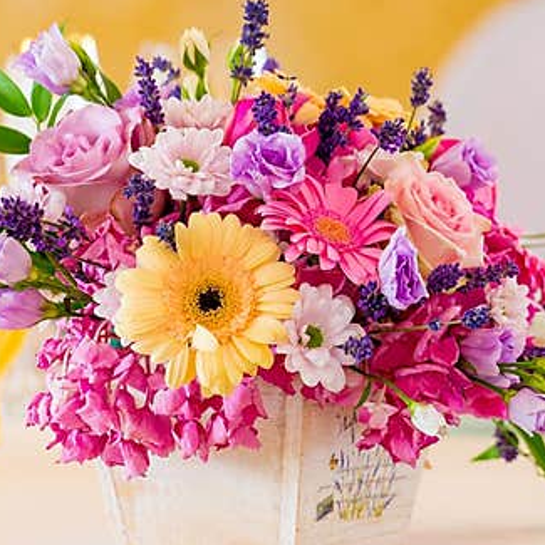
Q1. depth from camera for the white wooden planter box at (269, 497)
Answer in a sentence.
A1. The depth is 1.7 m.

